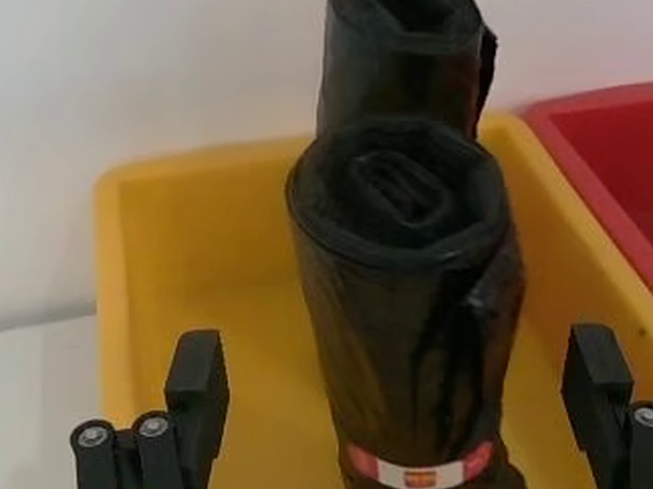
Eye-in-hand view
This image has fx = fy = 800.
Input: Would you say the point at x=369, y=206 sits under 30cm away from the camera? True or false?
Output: true
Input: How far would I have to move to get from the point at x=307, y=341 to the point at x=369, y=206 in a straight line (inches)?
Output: Around 8.1in.
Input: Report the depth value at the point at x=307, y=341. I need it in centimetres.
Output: The camera is 34.5cm from the point at x=307, y=341.
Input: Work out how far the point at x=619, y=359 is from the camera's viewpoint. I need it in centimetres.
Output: 15.9cm from the camera.
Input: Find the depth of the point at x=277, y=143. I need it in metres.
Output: Roughly 0.337m.
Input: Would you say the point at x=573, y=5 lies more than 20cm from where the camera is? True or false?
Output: true
